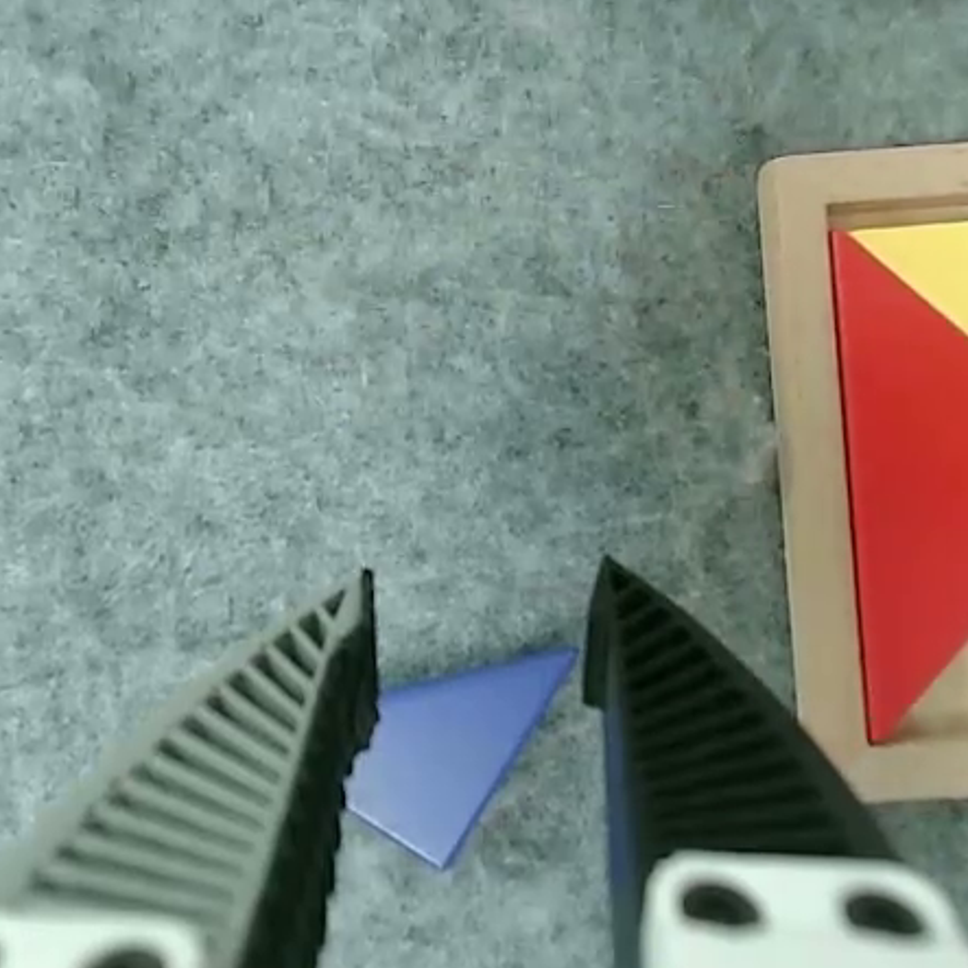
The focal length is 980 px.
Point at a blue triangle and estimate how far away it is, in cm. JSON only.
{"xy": [449, 754], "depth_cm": 17.4}
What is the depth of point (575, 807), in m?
0.185
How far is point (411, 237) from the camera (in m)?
0.183
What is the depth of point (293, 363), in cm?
18.6
